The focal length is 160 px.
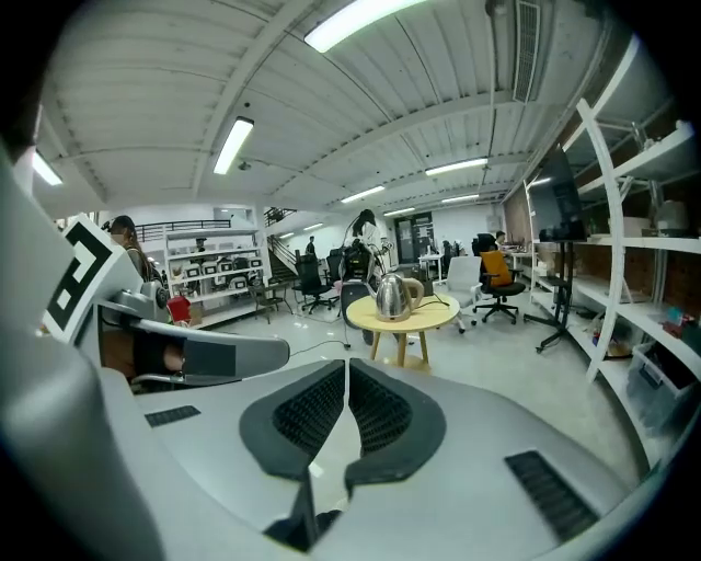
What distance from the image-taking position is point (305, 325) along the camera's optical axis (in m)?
2.536

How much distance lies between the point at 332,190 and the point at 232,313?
3.905 metres

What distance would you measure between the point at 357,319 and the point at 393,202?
564.0cm

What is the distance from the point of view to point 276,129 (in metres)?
1.741

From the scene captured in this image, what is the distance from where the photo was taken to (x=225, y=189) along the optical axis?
298.8 centimetres

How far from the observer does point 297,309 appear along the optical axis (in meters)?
3.408

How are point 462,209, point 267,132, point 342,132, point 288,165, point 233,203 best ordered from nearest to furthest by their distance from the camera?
point 267,132 < point 342,132 < point 288,165 < point 233,203 < point 462,209

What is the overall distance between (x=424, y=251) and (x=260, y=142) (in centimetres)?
533.7

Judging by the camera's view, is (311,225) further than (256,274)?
Yes

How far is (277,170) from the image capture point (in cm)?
284.1

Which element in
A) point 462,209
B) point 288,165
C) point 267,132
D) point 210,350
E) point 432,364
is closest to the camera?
point 210,350

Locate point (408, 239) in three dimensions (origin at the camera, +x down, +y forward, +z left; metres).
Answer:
(-1.348, 5.508, -2.103)

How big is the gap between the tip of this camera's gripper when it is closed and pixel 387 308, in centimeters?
60.8

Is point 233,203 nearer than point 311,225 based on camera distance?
Yes

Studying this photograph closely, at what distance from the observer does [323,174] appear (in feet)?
10.967

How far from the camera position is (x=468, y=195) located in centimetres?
413.2

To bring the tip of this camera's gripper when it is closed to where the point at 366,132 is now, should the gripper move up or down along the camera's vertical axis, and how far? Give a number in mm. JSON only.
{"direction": "up", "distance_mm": 2312}

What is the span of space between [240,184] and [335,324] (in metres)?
3.578

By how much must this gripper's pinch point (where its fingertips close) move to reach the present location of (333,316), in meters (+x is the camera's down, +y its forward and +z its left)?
(0.610, 2.731, 0.238)

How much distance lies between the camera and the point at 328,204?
529.1 centimetres

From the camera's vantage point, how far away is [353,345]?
1.825m

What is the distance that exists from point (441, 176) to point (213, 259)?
591.2 centimetres

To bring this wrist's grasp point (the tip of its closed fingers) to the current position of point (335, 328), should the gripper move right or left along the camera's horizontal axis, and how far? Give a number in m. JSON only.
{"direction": "left", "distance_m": 0.166}

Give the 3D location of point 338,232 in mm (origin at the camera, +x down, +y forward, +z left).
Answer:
(-1474, 5285, 281)

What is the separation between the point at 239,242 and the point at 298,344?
157.39 inches

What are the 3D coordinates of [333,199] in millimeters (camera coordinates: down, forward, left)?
(-2506, 5021, 451)

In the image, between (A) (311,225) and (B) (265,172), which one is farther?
(A) (311,225)
